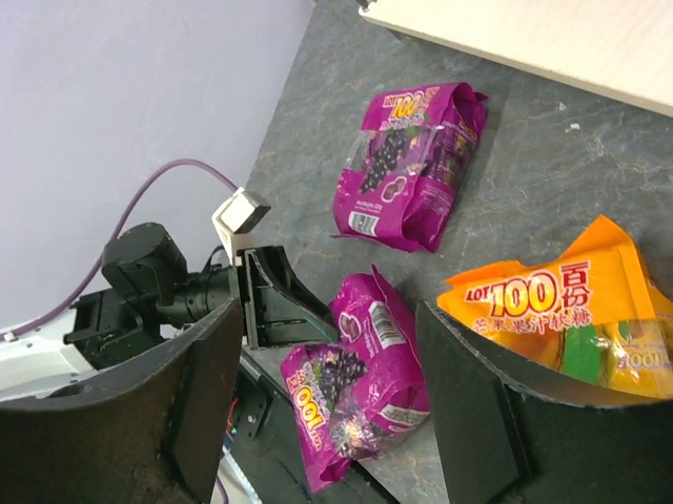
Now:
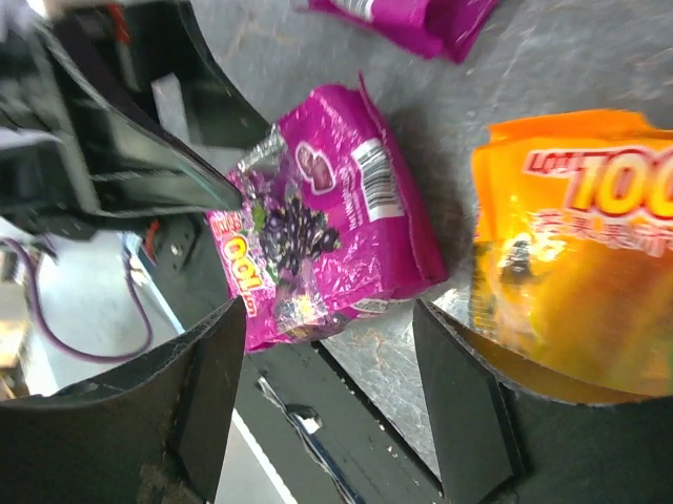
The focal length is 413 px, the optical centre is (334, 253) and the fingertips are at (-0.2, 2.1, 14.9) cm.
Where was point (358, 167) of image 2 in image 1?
[371, 318]
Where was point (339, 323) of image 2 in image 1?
[378, 440]
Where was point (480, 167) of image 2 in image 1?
[442, 303]
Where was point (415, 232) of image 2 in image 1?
[415, 353]
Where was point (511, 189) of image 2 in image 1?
[461, 312]
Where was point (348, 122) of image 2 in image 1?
[365, 292]
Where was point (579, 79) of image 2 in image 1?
[503, 250]
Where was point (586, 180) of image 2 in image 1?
[497, 299]
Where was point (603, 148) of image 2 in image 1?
[501, 281]
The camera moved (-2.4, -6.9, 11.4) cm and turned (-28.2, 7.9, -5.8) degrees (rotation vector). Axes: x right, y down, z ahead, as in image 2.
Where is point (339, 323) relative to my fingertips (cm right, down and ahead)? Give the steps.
In image 1: (378, 440)
Lens distortion: small
Corrected for the turn = (378, 440) rotated by (28.2, -7.9, 5.8) degrees = (311, 225)
Shift in y = 225 - 323 = -98 px
Pixels from centre = 225 - 253 = -28 px
Depth = (focal length * move down - pixels from centre * move ahead) / shift = (413 * (-6.9) - (-28) * 11.4) / (-98) = (-2849.7 - (-319.2)) / (-98) = -2530.5 / (-98) = 25.8 cm
Right of the camera = (x - centre x) * depth / focal length = (339 - 334) * 25.8 / 413 = 0.3 cm
Down from the camera = (y - centre y) * depth / focal length = (323 - 253) * 25.8 / 413 = 4.4 cm
Offset = (right, down, depth) - fingertips = (0.3, 4.4, 25.8) - (-0.2, 2.1, 14.9) = (0.5, 2.3, 10.9) cm
Would the fingertips close on that exact spot? no
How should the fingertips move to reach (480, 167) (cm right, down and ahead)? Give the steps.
In image 1: (442, 303)
Lens distortion: small
Corrected for the turn = (442, 303) rotated by (28.2, -7.9, 5.8) degrees = (391, 102)
Shift in x = 391 - 480 = -89 px
Pixels from centre = 391 - 334 = 57 px
Depth = (focal length * move right - pixels from centre * move ahead) / shift = (413 * (-2.4) - 57 * 11.4) / (-89) = (-991.2 - 649.8) / (-89) = -1641 / (-89) = 18.4 cm
Right of the camera = (x - centre x) * depth / focal length = (480 - 334) * 18.4 / 413 = 6.5 cm
Down from the camera = (y - centre y) * depth / focal length = (167 - 253) * 18.4 / 413 = -3.8 cm
Offset = (right, down, depth) - fingertips = (6.5, -3.8, 18.4) - (-0.2, 2.1, 14.9) = (6.7, -5.9, 3.5) cm
Would the fingertips close on that exact spot? no
